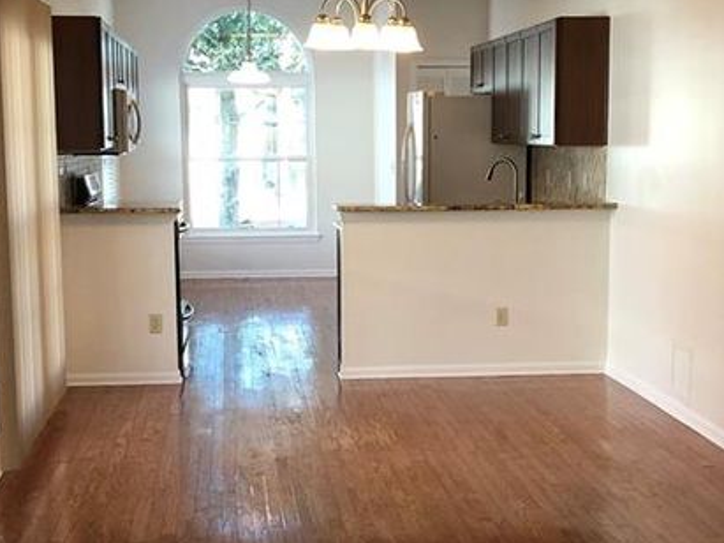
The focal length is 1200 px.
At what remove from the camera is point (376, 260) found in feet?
23.0

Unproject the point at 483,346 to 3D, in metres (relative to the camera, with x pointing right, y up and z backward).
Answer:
(0.72, -0.45, -7.12)

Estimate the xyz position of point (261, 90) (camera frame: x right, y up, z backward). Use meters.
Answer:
(-0.96, 1.72, -11.54)

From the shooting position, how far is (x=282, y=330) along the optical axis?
866 cm

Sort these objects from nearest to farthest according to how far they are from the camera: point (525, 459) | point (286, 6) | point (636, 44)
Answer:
point (525, 459)
point (636, 44)
point (286, 6)

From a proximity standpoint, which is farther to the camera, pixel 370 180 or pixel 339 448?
pixel 370 180

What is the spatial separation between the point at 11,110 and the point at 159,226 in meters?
1.68

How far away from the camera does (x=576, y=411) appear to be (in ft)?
20.4

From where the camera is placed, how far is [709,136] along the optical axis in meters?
5.62

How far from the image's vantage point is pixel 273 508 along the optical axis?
4.64 meters

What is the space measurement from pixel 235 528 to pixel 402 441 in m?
1.39

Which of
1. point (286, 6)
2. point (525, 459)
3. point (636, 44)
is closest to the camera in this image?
point (525, 459)

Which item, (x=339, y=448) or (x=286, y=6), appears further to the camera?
(x=286, y=6)

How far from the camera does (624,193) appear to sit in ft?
22.7

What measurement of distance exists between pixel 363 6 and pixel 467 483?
89.6 inches

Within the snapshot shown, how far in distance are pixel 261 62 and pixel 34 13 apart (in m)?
5.68

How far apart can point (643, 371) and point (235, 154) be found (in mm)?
5951

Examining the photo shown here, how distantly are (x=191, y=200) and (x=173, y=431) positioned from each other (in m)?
5.94

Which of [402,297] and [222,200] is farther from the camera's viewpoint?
[222,200]

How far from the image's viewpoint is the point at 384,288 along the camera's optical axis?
23.1ft

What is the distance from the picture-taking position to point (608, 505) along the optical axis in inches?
184

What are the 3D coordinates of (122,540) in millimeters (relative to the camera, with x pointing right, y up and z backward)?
(-866, -971, -4316)

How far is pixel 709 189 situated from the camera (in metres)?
5.63
